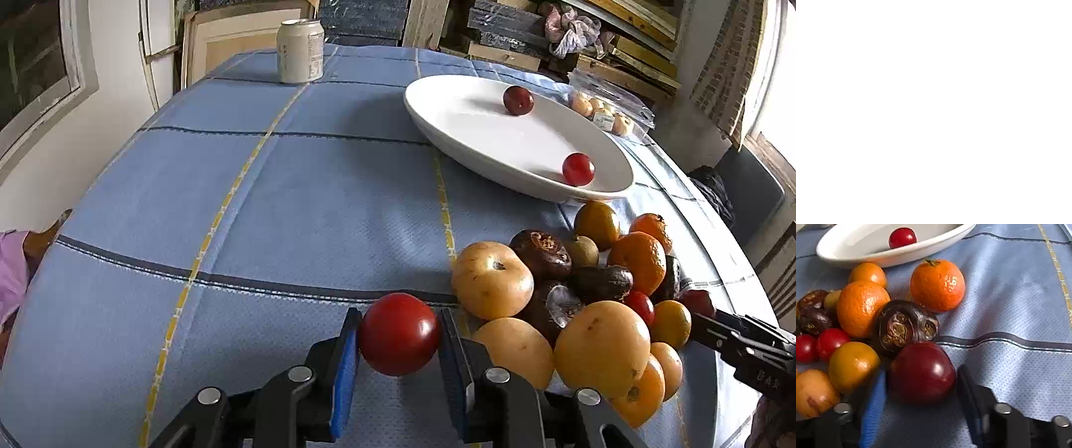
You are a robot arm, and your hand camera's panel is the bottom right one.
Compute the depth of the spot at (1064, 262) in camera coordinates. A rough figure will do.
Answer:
7 inches
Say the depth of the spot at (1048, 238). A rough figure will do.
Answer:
9 inches
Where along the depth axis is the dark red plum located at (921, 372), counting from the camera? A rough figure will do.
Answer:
4 inches
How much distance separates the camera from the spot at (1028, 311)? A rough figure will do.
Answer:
6 inches
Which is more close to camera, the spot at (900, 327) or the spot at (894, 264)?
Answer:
the spot at (900, 327)
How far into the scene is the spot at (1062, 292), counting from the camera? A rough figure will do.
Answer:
6 inches
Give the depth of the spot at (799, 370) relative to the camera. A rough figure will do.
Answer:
6 inches
